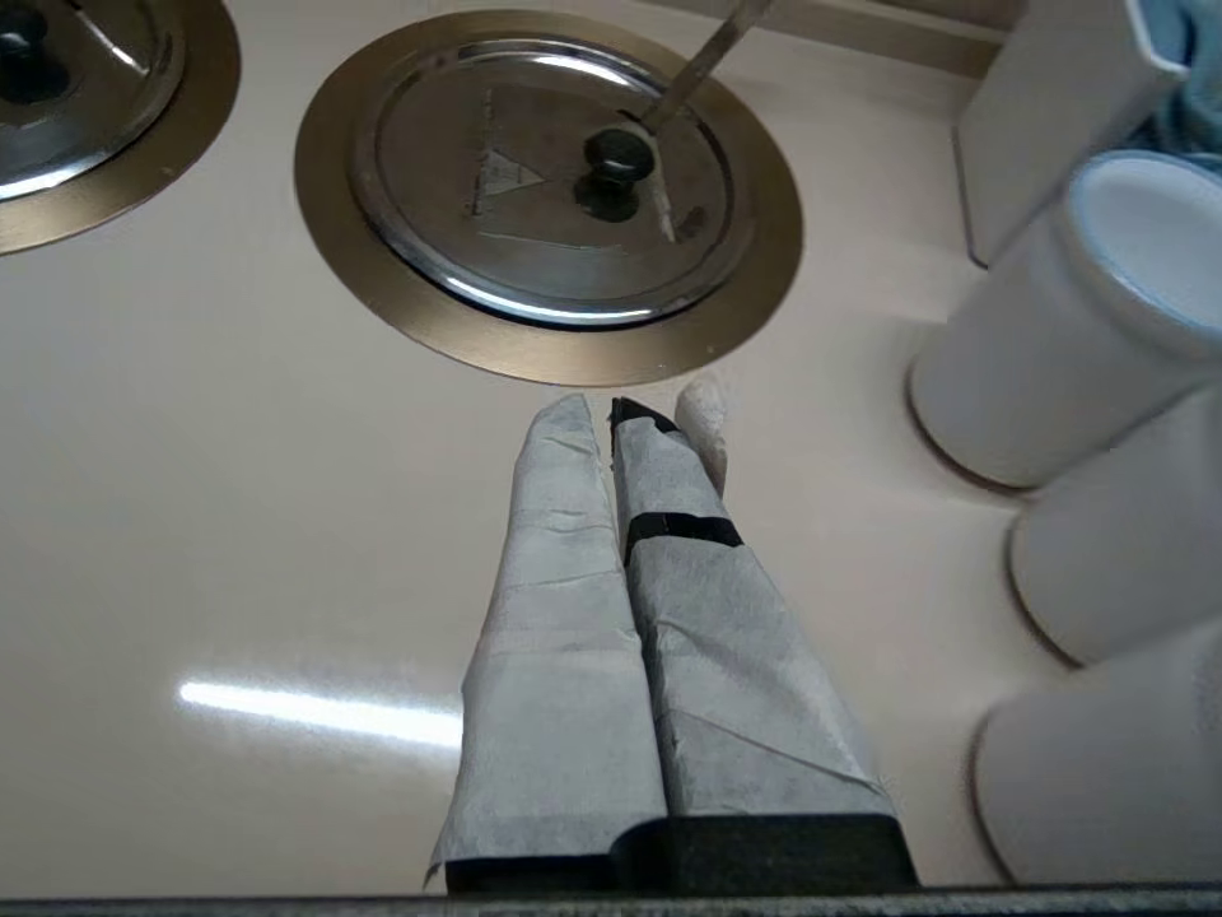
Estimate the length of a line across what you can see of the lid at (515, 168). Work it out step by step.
Real size ≈ 23.8 cm
Edges: (361, 117), (748, 246)
Size in the image = √((748 − 361)² + (246 − 117)²) = 408 px
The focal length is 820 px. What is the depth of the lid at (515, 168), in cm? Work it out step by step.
Depth = focal length × real size ÷ size in the image = 820 × 23.8 ÷ 408 = 47.8 cm
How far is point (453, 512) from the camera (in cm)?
37.3
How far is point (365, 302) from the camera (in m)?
0.418
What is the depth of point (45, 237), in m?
0.397
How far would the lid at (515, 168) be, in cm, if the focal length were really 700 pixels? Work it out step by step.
Depth = focal length × real size ÷ size in the image = 700 × 23.8 ÷ 408 = 40.8 cm
